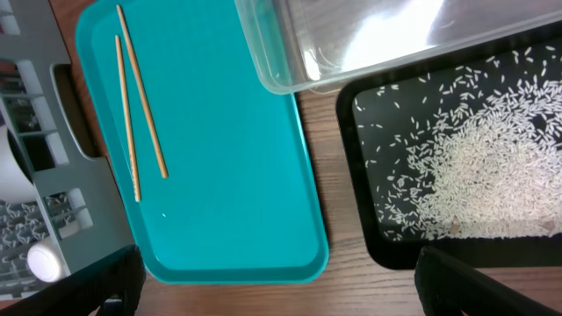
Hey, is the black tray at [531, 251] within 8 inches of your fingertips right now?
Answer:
No.
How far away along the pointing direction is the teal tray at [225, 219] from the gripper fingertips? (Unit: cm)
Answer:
24.3 centimetres in the pointing direction.
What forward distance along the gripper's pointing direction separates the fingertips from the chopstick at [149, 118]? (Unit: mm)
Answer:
311 millimetres.
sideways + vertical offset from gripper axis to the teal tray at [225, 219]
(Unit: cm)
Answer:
Aligning the claw with the teal tray at [225, 219] in the tool frame takes 7.4 centimetres left and 16.5 centimetres down.
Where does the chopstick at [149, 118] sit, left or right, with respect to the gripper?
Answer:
For the chopstick at [149, 118], it's left.
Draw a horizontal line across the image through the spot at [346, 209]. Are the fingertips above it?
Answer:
No.
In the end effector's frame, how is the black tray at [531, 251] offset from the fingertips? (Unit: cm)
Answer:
Move 22.7 centimetres right, 11.2 centimetres down and 12.6 centimetres forward.
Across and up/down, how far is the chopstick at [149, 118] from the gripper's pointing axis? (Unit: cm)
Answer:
In the end effector's frame, pointing the fingers straight at the chopstick at [149, 118] calls for a shift of 18.3 centimetres left and 4.5 centimetres down.
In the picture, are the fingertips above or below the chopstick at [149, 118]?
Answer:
The fingertips appear below the chopstick at [149, 118] in the picture.
